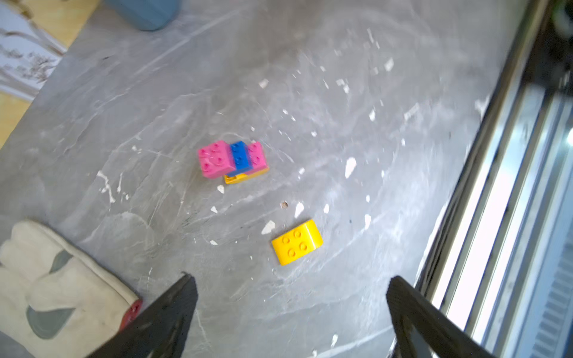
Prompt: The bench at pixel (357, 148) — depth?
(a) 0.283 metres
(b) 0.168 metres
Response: a

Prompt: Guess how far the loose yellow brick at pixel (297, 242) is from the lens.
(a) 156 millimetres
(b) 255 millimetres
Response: b

